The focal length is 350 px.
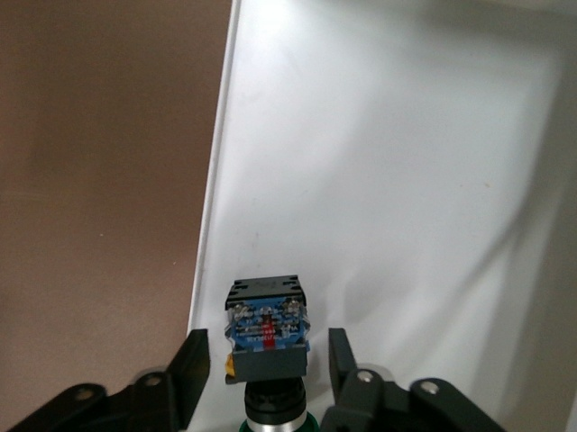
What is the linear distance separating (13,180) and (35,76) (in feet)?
0.24

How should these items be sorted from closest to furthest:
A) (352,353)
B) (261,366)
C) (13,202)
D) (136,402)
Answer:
(136,402), (352,353), (261,366), (13,202)

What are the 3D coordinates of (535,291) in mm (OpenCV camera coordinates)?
(170, 51, 241)

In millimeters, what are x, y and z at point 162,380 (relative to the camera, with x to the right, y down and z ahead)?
(-42, 54, 114)

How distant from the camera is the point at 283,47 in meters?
0.21

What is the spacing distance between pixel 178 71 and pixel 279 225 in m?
0.12

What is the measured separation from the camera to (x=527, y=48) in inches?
8.49

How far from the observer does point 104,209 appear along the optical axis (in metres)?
0.25

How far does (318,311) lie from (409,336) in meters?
0.07

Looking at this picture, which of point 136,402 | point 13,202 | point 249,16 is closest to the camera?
point 136,402

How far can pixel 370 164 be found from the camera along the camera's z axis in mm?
226

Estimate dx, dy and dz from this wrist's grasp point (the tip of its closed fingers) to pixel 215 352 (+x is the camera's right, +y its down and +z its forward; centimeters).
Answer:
(-4.2, 3.5, 7.9)

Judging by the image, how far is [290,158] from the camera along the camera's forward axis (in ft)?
0.74

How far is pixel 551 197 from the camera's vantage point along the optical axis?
0.23 m

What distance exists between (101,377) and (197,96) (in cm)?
22.4

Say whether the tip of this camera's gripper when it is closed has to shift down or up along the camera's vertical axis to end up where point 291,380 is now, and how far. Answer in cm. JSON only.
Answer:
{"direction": "down", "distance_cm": 2.7}

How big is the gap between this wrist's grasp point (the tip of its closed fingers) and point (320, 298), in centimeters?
8.2

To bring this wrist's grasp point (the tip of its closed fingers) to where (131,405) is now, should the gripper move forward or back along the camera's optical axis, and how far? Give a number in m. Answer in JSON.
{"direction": "back", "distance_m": 0.061}

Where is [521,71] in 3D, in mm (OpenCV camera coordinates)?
(145, -92, 218)

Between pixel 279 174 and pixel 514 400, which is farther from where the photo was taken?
pixel 514 400

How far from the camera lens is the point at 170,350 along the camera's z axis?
26.3 centimetres

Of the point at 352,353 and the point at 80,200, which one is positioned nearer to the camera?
the point at 352,353

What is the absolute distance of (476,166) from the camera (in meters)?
0.23

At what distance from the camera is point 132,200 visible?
246mm

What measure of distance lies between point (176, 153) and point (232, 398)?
17.8 centimetres

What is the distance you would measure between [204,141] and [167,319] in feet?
0.44

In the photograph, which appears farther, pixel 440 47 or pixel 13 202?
pixel 13 202
